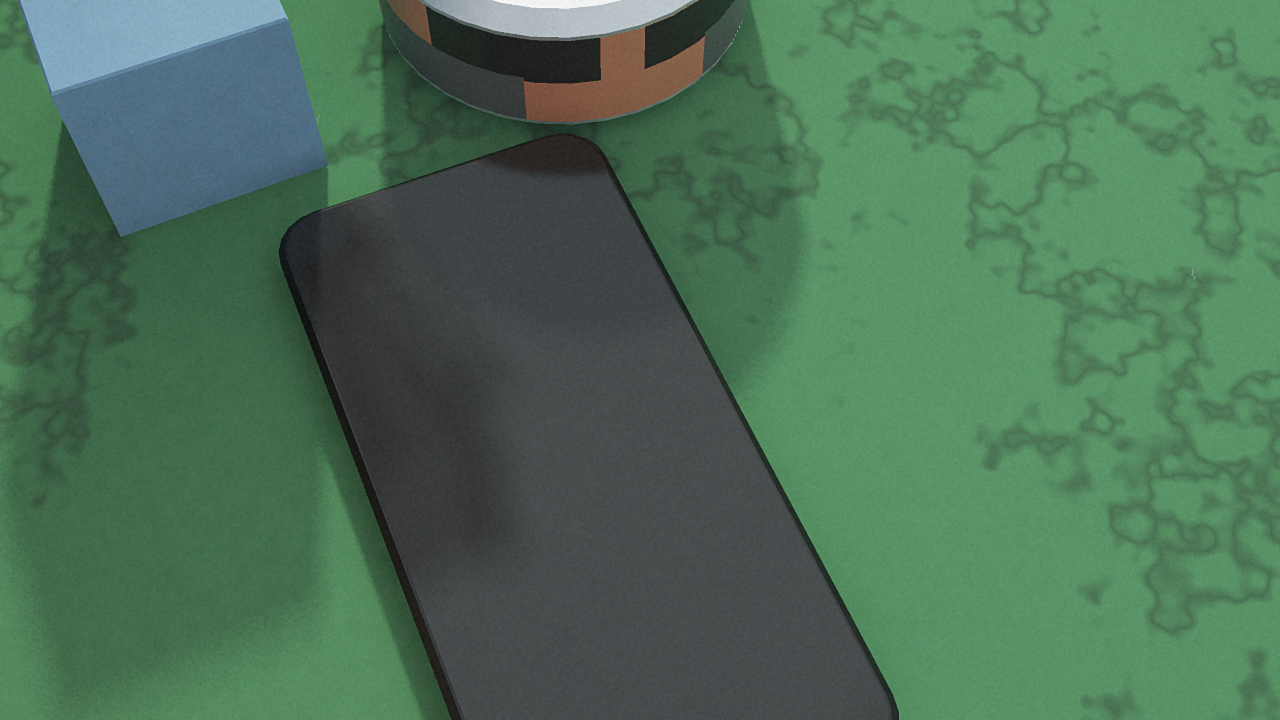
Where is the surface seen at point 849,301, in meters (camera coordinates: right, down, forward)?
(0.043, -0.012, 0.302)

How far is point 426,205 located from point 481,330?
0.107 ft

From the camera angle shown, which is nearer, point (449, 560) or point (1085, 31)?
point (449, 560)

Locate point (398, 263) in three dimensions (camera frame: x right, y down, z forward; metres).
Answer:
(-0.048, -0.019, 0.295)

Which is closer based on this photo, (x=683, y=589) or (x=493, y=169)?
(x=683, y=589)

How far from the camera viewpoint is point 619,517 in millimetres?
268

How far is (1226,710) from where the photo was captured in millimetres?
260

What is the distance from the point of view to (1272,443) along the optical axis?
11.28 inches

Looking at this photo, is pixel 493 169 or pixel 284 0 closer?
pixel 493 169

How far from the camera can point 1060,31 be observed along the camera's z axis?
34.0 cm

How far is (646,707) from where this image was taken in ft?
0.82

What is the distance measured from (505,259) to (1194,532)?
0.467 ft

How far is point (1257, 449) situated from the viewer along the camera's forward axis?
28.6 cm

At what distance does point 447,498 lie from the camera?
269mm

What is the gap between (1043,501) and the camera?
280 mm

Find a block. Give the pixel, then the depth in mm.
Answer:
[176,99], 283 mm

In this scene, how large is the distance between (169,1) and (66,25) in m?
0.02

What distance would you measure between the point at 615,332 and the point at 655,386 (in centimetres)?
1.4
